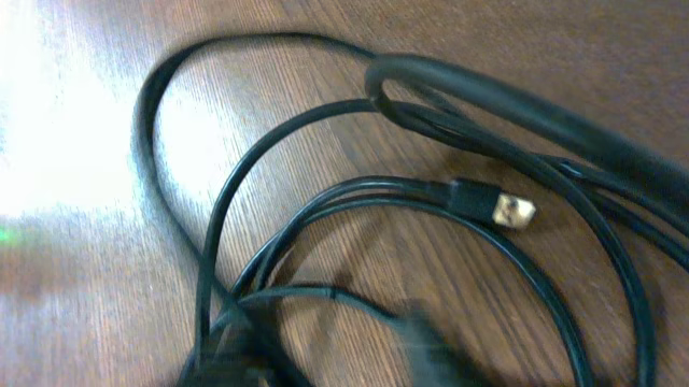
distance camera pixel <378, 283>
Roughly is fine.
Roughly 16 centimeters.
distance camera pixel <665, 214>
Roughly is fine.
Roughly 13 centimeters.
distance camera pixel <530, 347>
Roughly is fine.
Roughly 13 centimeters.
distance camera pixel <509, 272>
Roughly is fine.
Roughly 14 centimeters.
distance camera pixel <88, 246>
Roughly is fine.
Roughly 22 centimeters.
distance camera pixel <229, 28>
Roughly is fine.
Roughly 24 centimeters.
